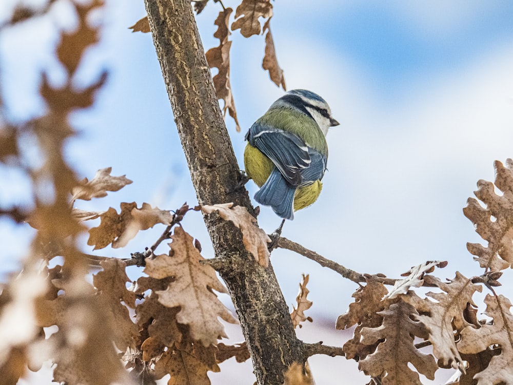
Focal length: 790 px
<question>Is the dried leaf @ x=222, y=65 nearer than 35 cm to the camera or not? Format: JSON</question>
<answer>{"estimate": false}</answer>
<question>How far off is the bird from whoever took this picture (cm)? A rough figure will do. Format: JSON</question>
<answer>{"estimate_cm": 64}</answer>
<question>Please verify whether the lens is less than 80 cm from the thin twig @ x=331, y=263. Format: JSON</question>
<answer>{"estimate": true}</answer>
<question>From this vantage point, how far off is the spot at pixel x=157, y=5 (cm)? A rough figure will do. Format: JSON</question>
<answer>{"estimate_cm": 51}</answer>
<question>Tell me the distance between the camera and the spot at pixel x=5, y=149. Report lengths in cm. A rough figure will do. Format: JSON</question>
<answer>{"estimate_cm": 28}</answer>
